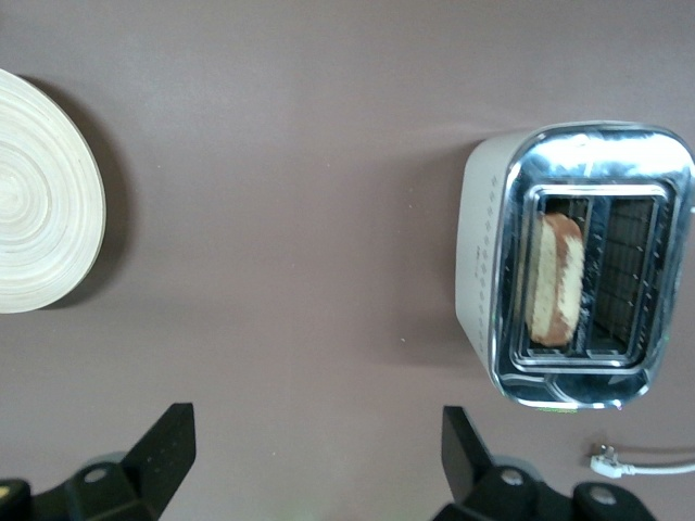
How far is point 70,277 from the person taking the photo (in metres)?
0.530

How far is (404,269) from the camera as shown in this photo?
539 millimetres

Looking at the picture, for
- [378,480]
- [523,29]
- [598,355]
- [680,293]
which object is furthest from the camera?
[378,480]

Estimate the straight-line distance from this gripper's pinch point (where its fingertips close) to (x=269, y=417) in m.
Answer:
0.473

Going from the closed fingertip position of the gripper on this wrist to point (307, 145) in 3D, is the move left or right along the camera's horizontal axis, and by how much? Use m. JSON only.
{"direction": "left", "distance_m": 0.041}

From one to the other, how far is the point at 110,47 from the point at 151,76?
58 mm

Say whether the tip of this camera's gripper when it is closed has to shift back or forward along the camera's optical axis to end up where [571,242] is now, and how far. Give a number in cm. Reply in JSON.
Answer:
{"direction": "forward", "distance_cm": 17.6}

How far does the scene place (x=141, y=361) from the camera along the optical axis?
0.586 m

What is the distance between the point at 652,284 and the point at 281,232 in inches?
15.44

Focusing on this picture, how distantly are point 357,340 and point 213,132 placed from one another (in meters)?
0.321

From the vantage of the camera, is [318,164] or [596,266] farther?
[318,164]

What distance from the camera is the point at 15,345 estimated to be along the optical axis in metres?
0.589

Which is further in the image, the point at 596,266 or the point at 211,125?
the point at 211,125

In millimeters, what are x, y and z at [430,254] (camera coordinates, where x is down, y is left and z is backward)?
(-10, -102, -533)

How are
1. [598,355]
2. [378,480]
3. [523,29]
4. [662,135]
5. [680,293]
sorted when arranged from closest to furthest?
[662,135] → [598,355] → [523,29] → [680,293] → [378,480]

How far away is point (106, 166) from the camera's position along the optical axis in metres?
0.530

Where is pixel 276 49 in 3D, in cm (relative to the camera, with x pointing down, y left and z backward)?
(-24.8, 8.6, -48.6)

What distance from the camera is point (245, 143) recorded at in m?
0.512

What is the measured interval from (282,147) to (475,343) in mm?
317

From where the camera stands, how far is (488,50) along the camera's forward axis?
18.77 inches

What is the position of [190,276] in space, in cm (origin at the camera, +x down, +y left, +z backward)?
(1.8, 21.1, -55.5)

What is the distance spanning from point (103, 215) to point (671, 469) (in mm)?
831

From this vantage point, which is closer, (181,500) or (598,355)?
(598,355)

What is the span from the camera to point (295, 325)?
563mm

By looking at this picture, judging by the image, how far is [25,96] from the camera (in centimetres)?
49.0

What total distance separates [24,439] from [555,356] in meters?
0.736

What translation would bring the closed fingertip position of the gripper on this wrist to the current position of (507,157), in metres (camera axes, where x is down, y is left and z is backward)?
(-0.146, -0.141, -0.183)
